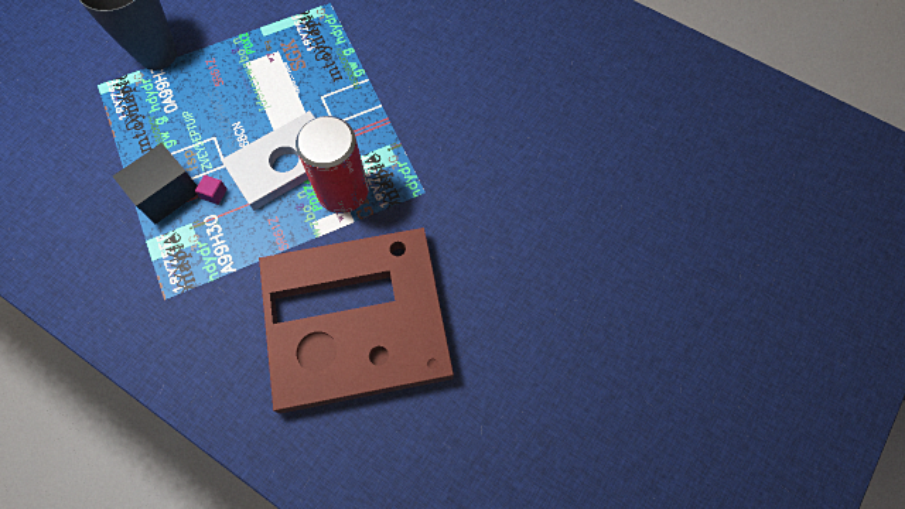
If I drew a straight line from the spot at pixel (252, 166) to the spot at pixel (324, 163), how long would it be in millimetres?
163
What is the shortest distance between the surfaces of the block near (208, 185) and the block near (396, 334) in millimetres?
103
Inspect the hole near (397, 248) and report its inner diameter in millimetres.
19
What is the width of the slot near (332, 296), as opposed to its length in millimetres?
38
